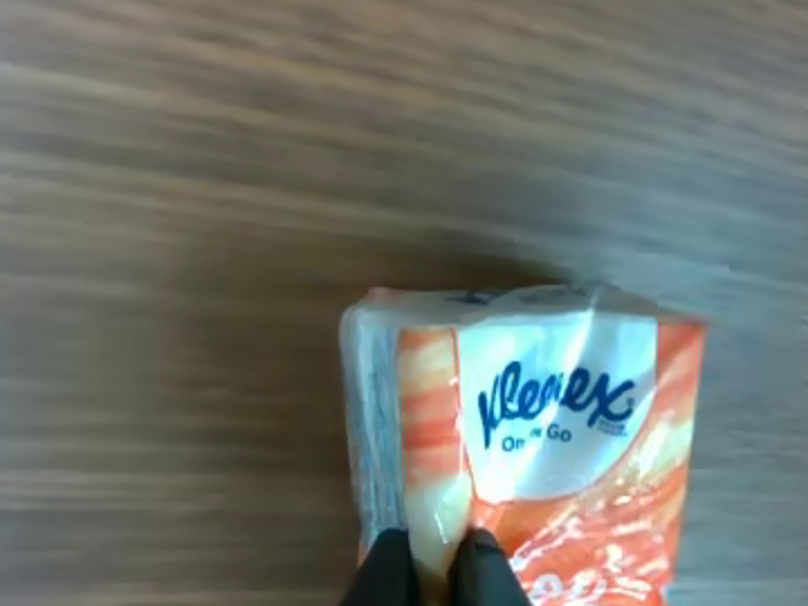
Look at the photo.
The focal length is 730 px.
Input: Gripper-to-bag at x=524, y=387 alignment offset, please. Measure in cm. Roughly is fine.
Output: It needs 1 centimeter right and 2 centimeters up.
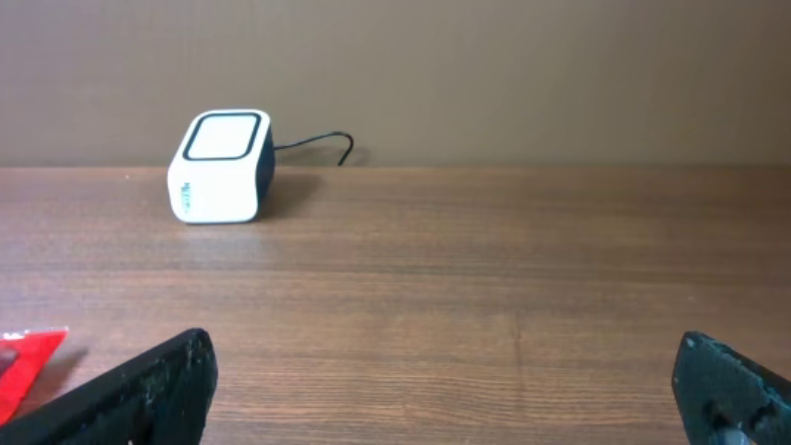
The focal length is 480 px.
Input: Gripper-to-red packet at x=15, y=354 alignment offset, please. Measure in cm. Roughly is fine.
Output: It needs 28 centimeters left and 16 centimeters down.
